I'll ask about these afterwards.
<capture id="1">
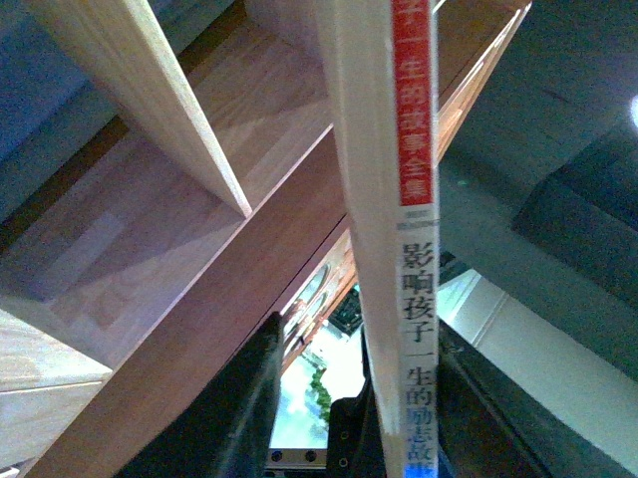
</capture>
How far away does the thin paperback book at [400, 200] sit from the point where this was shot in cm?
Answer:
about 6.8 cm
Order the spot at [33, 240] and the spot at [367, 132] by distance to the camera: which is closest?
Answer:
the spot at [367, 132]
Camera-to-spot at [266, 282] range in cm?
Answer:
about 73.6 cm
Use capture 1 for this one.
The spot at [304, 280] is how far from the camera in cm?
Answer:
about 75.2 cm
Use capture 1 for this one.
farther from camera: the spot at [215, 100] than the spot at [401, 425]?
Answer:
yes
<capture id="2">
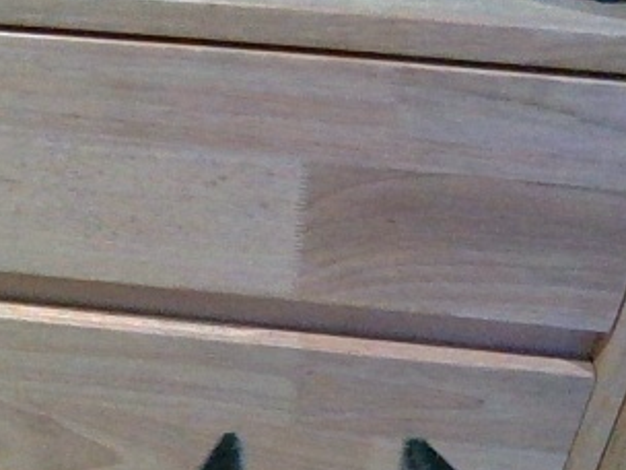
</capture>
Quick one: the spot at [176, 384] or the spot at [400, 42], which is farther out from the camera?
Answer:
the spot at [176, 384]
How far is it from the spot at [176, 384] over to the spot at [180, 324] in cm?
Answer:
about 3.8 cm
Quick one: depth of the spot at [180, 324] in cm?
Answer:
about 44.7 cm
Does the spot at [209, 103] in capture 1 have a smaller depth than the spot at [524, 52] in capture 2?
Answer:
no
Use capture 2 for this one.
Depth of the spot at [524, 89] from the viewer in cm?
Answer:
about 36.8 cm
